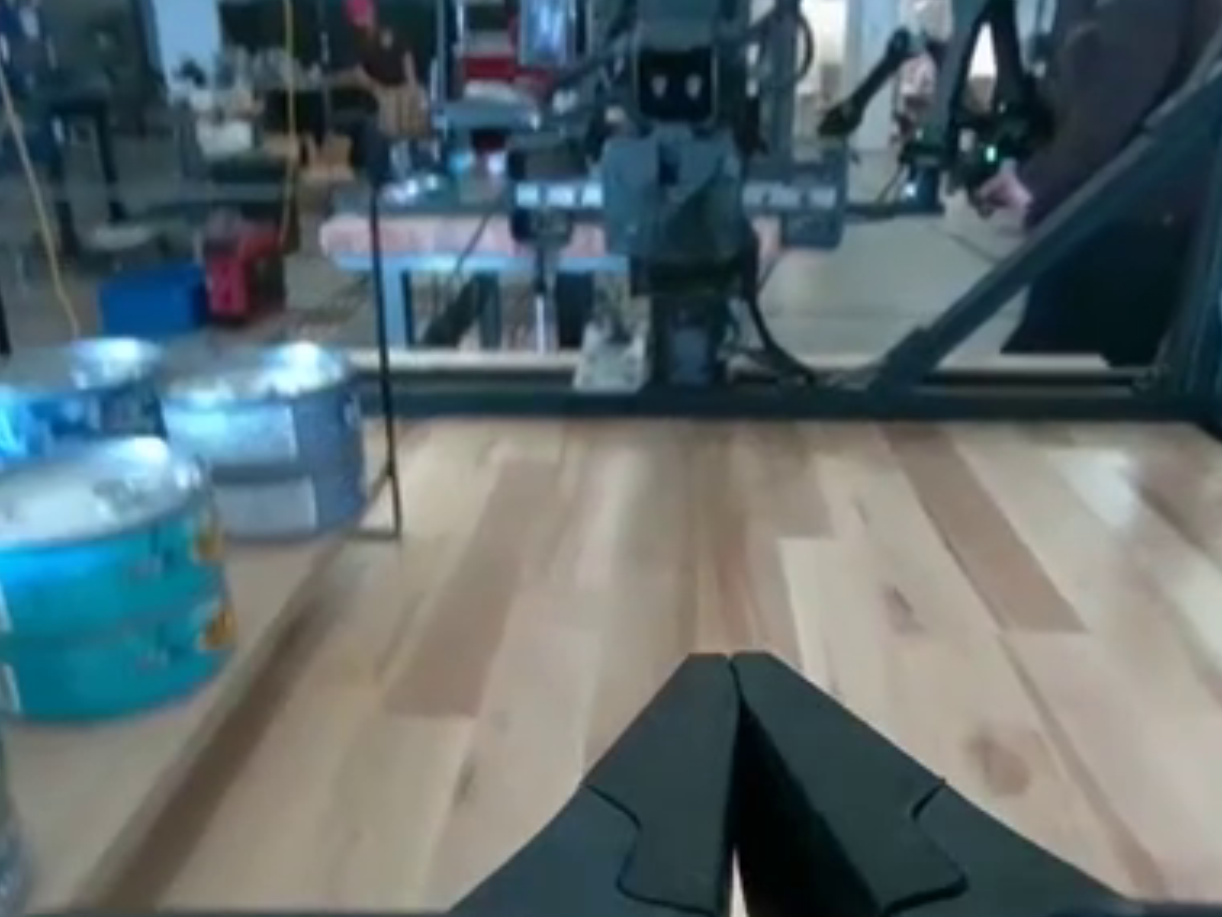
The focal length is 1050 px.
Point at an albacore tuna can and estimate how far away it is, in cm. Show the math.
Pixel: (262, 413)
Opposite edges: (169, 432), (355, 395)
Span in pixels = sqrt((355 - 169)**2 + (432 - 395)**2) = 190 px
Real span ~ 7.8 cm
Depth = focal length * real span / span in pixels = 1050 * 7.8 / 190 = 43.1 cm
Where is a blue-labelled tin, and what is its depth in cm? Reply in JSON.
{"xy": [75, 542], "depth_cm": 30.5}
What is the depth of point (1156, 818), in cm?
35.0
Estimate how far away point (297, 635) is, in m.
0.470
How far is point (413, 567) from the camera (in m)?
0.532
